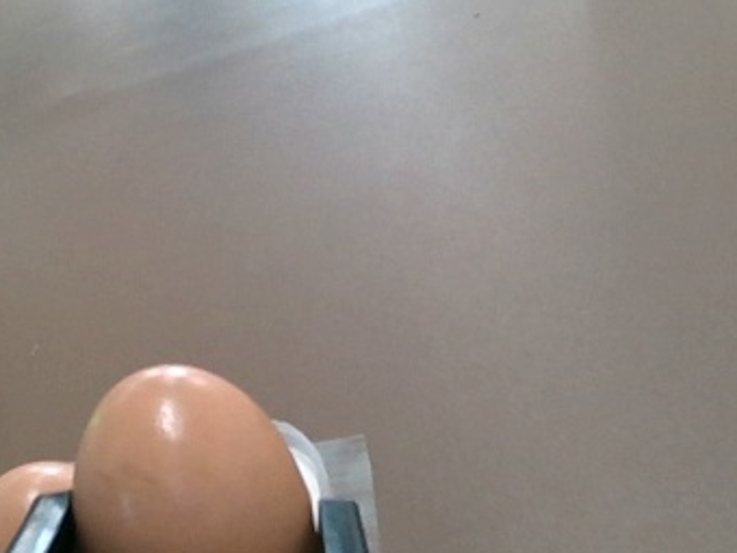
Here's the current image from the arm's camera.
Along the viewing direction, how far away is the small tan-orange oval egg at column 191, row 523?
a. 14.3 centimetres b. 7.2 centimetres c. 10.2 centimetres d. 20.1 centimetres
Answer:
a
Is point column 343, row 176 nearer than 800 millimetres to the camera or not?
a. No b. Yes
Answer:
b
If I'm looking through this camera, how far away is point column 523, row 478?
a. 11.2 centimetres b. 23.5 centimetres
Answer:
b
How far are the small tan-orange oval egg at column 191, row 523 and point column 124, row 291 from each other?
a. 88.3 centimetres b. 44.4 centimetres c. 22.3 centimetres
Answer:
c
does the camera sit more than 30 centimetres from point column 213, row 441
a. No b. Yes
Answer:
a
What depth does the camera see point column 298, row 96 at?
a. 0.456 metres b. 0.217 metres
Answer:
a
